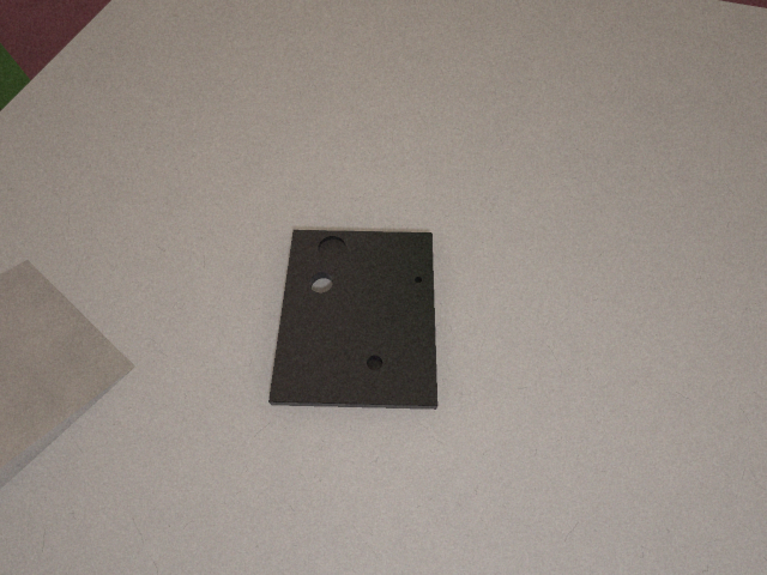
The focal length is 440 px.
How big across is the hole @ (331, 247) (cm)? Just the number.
2.1
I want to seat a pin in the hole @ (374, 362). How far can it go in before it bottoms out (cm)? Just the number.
0.8
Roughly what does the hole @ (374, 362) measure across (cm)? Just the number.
1.1
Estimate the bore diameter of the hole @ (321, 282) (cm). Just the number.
1.7
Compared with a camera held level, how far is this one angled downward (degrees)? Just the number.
63
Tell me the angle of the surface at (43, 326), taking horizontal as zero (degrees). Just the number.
11
